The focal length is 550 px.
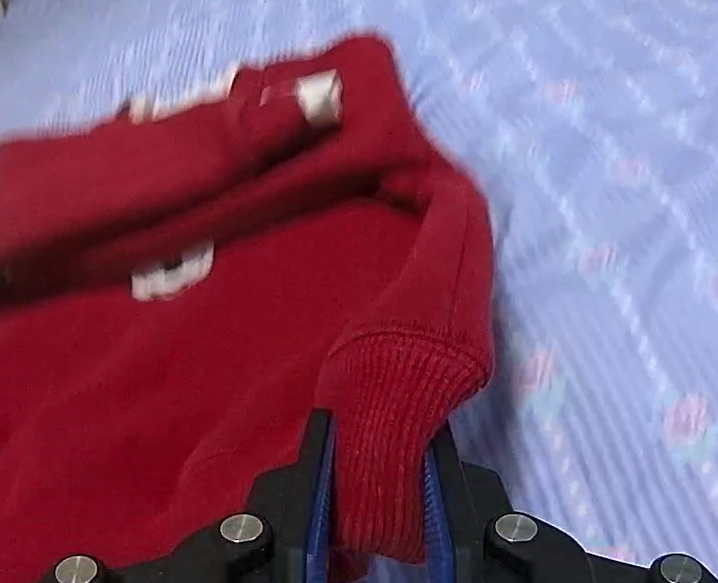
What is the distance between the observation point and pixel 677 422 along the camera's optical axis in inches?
7.11

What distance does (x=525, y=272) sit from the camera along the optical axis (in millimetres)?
237

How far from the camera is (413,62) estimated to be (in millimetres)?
377

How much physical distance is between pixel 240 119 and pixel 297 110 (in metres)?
0.034

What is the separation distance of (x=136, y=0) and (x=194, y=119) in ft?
2.203

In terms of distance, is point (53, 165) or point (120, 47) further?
point (120, 47)

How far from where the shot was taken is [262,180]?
0.949 ft

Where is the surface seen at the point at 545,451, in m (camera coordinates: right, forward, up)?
(0.068, 0.188, -0.059)

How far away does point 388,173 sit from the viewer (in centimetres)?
27.6

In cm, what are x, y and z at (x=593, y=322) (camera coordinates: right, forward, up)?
(9.6, 21.3, -1.3)

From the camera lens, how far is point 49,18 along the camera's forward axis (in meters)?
1.032

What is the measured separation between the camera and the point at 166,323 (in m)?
0.262

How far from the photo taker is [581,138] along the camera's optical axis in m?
0.282

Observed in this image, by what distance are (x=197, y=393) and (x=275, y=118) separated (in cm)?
15.4

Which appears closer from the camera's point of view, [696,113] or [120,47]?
[696,113]

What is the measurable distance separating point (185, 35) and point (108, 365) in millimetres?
431

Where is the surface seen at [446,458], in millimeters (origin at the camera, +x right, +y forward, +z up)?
(16, 101, -32)

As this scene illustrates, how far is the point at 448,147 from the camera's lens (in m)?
0.305

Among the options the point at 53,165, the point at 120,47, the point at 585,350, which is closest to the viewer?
the point at 585,350

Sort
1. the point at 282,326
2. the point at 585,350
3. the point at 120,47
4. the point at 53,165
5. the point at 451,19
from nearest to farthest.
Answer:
the point at 585,350, the point at 282,326, the point at 53,165, the point at 451,19, the point at 120,47

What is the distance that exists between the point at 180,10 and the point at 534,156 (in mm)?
570

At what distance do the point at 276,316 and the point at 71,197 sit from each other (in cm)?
15.3

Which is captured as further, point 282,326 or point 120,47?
point 120,47
